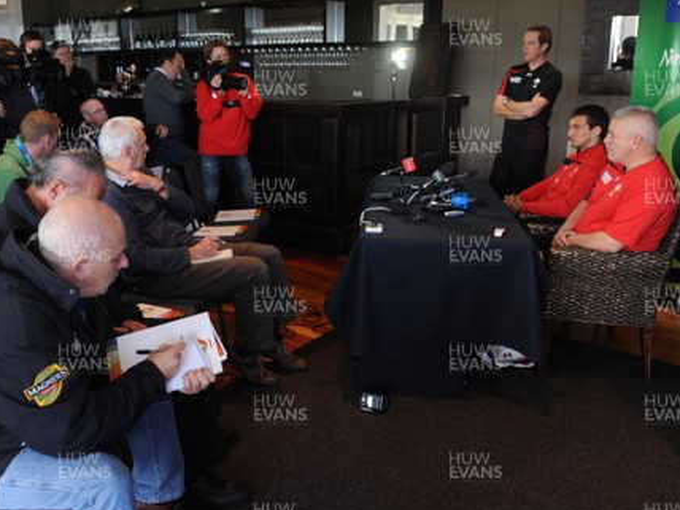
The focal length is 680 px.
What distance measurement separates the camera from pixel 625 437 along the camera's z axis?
2786 millimetres

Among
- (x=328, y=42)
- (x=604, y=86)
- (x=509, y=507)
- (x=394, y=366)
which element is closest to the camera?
(x=509, y=507)

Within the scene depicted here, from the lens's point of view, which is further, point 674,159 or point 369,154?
point 369,154

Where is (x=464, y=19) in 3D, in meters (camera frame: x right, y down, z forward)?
(1.16, -2.20, 6.40)

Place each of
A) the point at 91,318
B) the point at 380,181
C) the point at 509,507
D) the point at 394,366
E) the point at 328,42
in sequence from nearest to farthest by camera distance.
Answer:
the point at 91,318 < the point at 509,507 < the point at 394,366 < the point at 380,181 < the point at 328,42

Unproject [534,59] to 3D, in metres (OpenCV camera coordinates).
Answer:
(1.31, -1.32, 4.67)

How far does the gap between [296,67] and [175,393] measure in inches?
268

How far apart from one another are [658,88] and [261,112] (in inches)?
108

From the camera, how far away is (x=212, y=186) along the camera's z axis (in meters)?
5.24

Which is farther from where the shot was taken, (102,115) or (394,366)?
(102,115)

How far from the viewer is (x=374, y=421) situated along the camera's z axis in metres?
2.83

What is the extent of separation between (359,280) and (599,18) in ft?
13.5

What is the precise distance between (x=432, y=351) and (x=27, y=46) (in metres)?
4.07

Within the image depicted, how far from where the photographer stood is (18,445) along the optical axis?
154cm

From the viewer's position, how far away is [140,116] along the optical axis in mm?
5935

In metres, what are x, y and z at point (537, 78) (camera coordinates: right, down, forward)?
(1.33, -1.19, 4.66)

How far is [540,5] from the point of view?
5.97 meters

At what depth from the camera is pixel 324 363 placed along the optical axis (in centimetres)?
338

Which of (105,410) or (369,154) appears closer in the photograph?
(105,410)

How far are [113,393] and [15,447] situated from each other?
258mm

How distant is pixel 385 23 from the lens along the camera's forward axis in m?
7.55

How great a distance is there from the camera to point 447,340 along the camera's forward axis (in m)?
2.80

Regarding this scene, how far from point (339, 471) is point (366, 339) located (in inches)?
21.3
